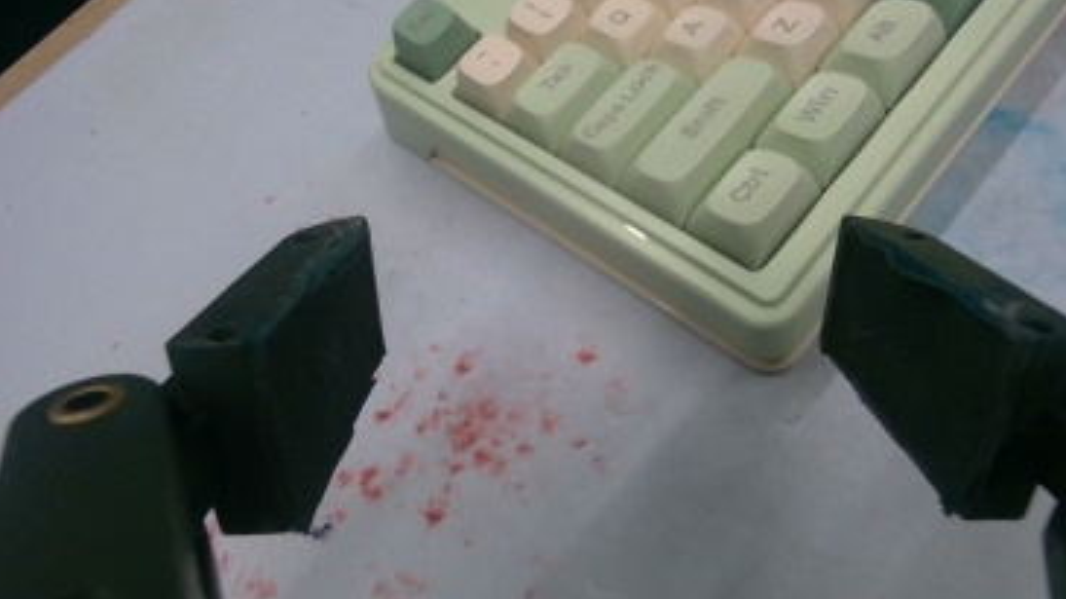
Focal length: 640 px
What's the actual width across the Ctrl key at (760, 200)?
0.9 in
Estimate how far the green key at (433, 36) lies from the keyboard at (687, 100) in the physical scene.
2.8 in
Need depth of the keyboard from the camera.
5.7 in
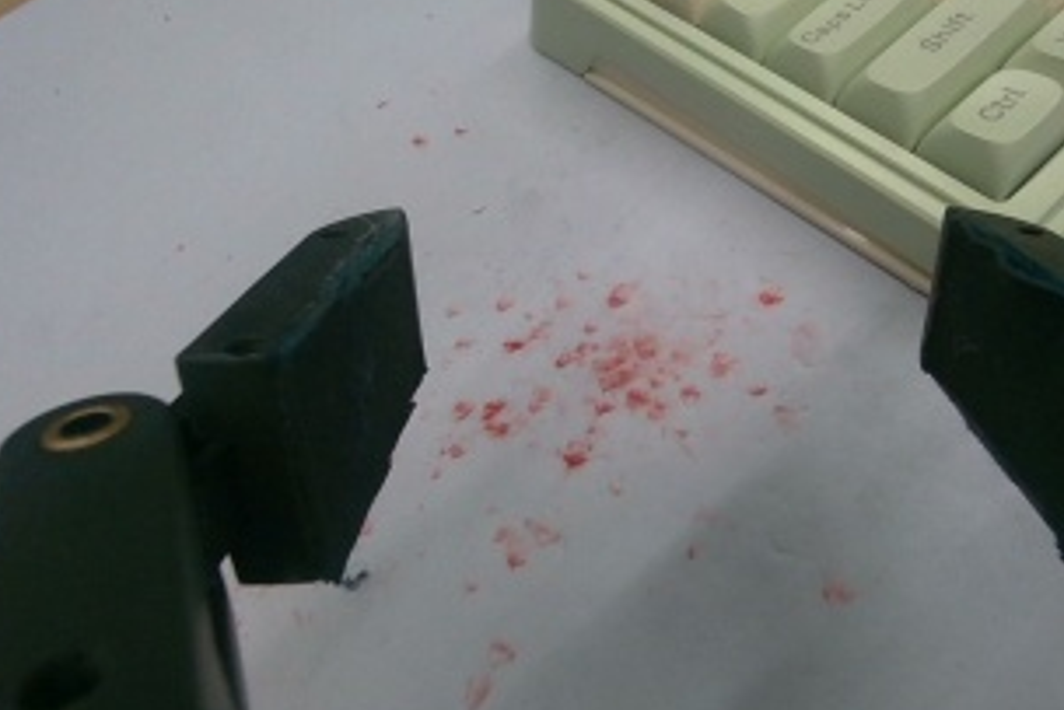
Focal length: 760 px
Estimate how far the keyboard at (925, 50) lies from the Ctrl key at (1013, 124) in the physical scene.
0.9 in
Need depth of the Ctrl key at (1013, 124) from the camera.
5.0 in
